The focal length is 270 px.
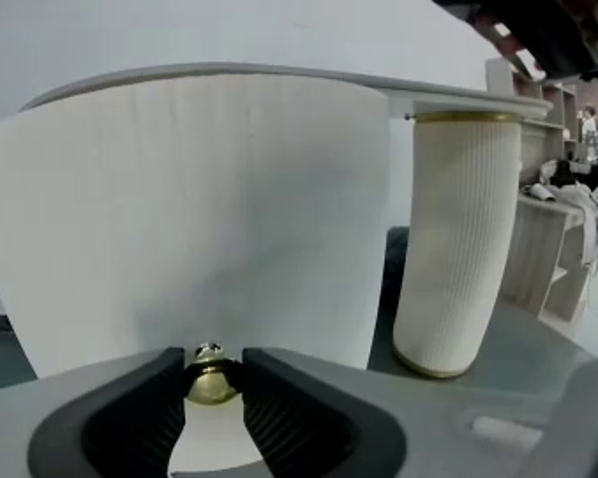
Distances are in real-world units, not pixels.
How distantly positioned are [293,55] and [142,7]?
1.788ft

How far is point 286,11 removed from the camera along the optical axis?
30.00 inches

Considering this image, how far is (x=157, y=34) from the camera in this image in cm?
63.8

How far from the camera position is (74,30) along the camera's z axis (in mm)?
522

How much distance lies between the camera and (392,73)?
96.3 cm

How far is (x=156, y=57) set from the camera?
0.660 meters

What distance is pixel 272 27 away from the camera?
76.3 cm

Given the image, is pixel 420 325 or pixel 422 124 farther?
pixel 420 325

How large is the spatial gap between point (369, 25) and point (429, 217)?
29.70 inches

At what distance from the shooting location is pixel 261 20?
0.743 meters

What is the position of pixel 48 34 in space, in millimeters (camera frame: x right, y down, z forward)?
(-790, -712, 484)

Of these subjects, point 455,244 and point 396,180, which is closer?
point 455,244

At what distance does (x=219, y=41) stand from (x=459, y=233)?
2.964 ft

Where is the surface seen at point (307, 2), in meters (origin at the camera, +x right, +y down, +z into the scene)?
(0.086, -0.834, 0.776)

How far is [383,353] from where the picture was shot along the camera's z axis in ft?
2.983

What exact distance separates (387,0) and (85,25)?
1142 mm

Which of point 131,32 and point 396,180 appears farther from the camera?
point 396,180
